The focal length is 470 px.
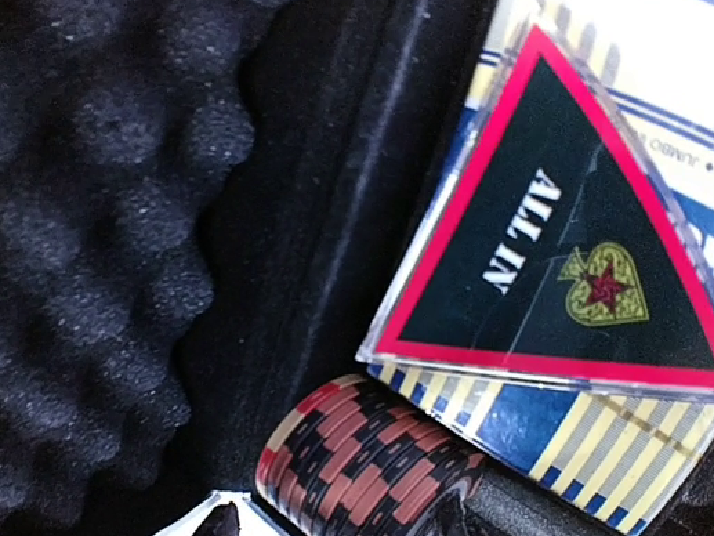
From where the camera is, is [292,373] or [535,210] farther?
[292,373]

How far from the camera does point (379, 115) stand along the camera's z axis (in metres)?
0.077

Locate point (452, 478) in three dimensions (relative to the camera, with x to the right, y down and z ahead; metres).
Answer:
(0.019, 0.040, 0.083)

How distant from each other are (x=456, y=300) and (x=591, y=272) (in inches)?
0.94

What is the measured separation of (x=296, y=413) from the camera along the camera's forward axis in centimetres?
9.5

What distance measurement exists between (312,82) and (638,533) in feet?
0.325

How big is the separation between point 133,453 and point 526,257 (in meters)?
0.082

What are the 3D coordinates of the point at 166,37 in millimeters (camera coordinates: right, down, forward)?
(-27, -34, 59)

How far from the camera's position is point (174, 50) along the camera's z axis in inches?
2.39

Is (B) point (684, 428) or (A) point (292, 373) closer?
(B) point (684, 428)

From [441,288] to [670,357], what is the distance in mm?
41

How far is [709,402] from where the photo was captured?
2.27 inches

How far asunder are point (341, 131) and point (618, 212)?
0.155 feet

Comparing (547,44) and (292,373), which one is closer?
(547,44)

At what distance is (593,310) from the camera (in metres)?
0.068

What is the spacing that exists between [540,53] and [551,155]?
17 millimetres

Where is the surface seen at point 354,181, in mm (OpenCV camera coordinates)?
(0, -15, 81)

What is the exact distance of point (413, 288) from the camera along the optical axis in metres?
0.085

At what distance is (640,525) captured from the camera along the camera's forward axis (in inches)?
2.55

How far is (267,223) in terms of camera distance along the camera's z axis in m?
0.084

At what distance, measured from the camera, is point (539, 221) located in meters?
0.071
